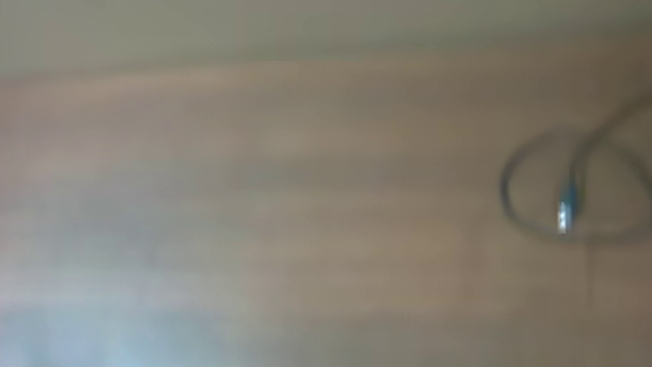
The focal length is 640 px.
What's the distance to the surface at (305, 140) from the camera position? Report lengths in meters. 0.750 m
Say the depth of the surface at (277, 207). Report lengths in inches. 27.2 in
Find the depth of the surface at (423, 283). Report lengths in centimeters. 58.7 cm
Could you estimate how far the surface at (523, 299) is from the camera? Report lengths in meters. 0.551 m
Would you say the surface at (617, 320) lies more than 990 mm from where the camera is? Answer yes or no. no
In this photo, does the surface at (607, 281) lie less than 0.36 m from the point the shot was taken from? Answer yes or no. no
